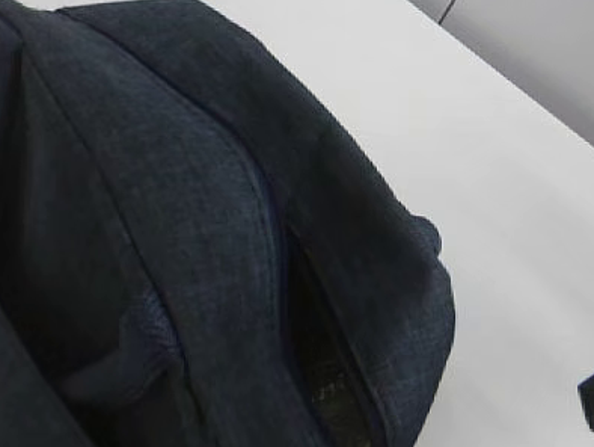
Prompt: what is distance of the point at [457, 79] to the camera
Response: 73.7 cm.

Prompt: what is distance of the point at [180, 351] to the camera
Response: 24.9 cm.

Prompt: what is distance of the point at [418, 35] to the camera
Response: 76.6 cm.

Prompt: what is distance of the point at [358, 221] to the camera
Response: 27.6 cm.

